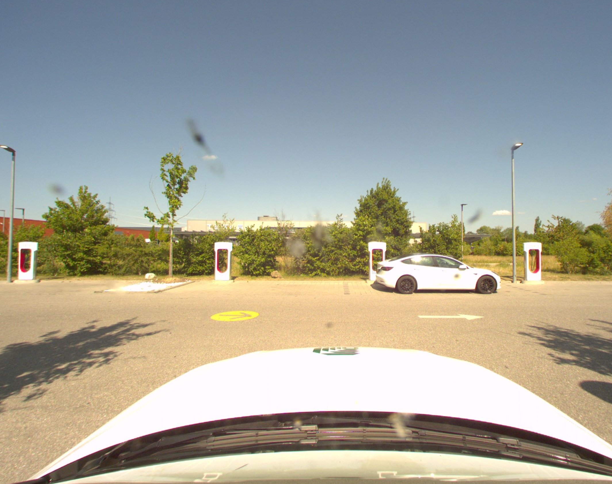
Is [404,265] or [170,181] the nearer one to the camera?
[404,265]

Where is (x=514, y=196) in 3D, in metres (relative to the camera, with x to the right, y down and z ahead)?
(9.48, -2.02, 11.78)

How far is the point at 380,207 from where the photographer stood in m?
17.9

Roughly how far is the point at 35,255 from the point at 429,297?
2056 cm

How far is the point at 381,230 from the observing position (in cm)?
1529

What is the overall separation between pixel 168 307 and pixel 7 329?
2785 millimetres

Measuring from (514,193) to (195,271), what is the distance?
16161 mm

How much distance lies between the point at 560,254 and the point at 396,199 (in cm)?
920

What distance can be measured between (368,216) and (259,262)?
7422mm

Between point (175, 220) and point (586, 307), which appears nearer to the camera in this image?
point (586, 307)

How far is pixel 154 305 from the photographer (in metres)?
8.09

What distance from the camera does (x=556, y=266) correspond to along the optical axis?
15.1m

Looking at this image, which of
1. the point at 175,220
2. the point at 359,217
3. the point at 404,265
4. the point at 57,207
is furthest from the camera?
the point at 57,207

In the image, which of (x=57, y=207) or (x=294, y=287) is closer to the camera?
(x=294, y=287)

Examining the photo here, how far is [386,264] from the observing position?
33.3 feet

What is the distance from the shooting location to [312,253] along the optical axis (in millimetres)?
14841

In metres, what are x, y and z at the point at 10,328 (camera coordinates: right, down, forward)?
(-5.45, 1.59, 5.76)

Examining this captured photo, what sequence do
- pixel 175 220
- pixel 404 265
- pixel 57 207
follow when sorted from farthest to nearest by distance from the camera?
pixel 57 207
pixel 175 220
pixel 404 265

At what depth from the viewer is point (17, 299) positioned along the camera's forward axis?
9685 millimetres

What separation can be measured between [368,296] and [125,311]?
6.74 meters

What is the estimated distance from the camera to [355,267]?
14.5 meters

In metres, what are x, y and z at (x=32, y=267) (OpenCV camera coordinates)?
(-15.24, 1.41, 17.30)

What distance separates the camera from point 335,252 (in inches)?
576
